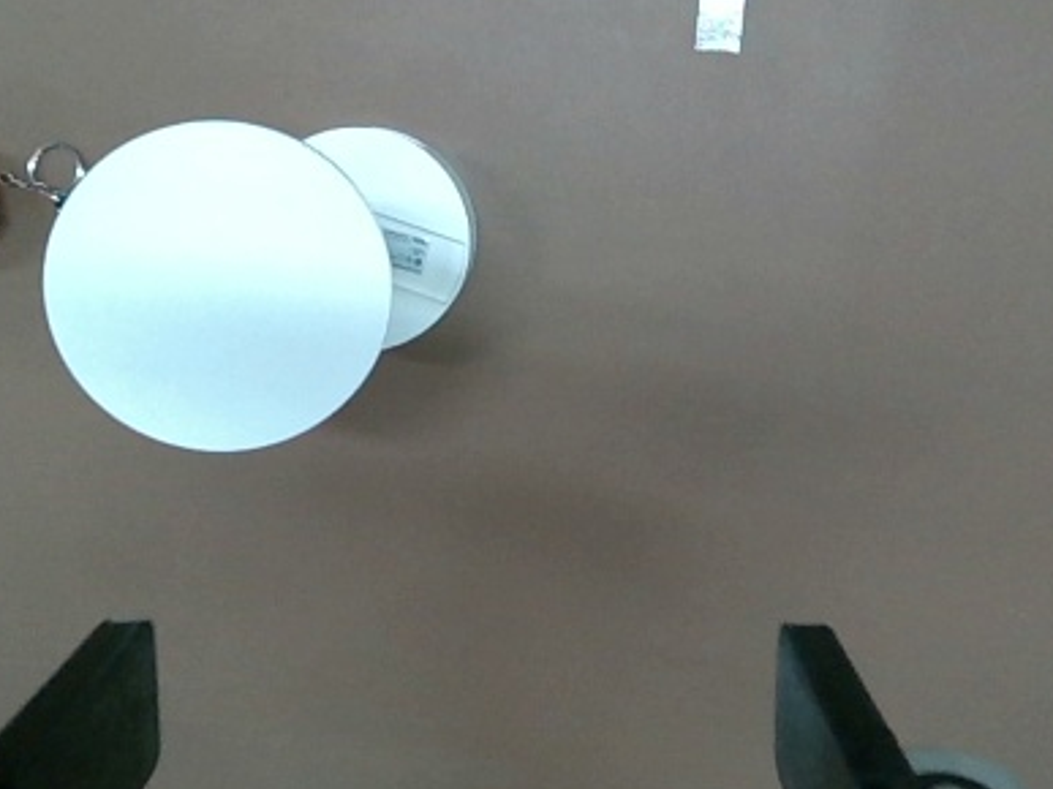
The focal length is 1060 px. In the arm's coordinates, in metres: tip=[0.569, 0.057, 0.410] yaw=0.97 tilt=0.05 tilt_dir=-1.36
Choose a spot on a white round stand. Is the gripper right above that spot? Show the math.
White round stand: at (414, 197)
Spot straight below the gripper: (543, 269)
Gap right in the picture ≈ -0.065 m
Gap up in the picture ≈ 0.043 m
Picture right, in the arm's axes = (cos(yaw), sin(yaw)) = (cos(0.97), sin(0.97)) = (0.565, 0.825)
Picture up, in the arm's axes = (-sin(yaw), cos(yaw)) = (-0.825, 0.565)
Move = gap right × picture right + gap up × picture up = -0.065 × (0.565, 0.825) + 0.043 × (-0.825, 0.565) = (-0.072, -0.029) m
Target = tip + move = (0.569, 0.057) + (-0.072, -0.029) = (0.497, 0.028) m
Distance to move = √((-0.072)² + (-0.029)²) = 0.078 m
Lined up (within 0.02 m)? 0.078 ≥ 0.02, so no
